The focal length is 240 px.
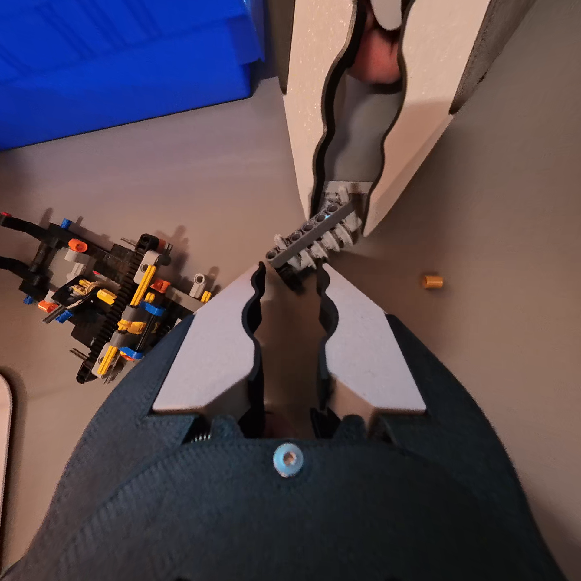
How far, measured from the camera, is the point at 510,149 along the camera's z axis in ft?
0.474

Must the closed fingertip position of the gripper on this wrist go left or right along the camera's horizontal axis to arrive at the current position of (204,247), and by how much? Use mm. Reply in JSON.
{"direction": "left", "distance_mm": 61}

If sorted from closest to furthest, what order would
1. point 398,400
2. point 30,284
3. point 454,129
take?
point 398,400 → point 454,129 → point 30,284

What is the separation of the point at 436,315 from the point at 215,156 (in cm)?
18.6

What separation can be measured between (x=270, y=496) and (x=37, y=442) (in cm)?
22.5

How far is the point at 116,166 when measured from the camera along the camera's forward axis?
0.199 meters

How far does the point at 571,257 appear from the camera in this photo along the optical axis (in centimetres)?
13.0

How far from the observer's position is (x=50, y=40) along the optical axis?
13.9 cm

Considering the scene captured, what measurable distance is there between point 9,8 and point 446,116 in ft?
0.717

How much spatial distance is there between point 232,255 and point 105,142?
0.159m

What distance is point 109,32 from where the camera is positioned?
137mm

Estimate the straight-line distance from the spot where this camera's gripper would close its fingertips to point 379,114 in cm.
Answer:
12.0

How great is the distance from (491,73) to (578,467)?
0.736ft

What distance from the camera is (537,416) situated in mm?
121

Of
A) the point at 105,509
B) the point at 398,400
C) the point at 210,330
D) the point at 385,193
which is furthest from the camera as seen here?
the point at 385,193

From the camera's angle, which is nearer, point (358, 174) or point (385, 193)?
point (385, 193)

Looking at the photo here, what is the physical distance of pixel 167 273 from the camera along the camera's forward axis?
0.572ft

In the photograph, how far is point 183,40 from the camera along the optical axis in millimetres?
143

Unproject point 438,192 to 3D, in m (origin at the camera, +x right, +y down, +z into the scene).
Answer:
(0.090, -0.060, 0.148)

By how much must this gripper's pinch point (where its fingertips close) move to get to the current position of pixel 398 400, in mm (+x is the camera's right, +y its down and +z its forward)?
(28, 44, -88)

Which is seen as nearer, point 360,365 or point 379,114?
point 360,365

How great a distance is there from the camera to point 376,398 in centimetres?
6.4

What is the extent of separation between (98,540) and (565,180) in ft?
0.763

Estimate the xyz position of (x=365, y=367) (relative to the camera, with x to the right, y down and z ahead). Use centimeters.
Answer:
(2.3, 2.3, 7.3)

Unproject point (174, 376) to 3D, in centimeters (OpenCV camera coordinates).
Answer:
(-3.4, 2.5, 7.0)

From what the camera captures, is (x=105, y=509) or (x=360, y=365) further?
(x=360, y=365)

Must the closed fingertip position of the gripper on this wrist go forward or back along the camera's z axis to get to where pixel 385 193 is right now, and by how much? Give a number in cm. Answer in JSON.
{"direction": "back", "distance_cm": 3.0}
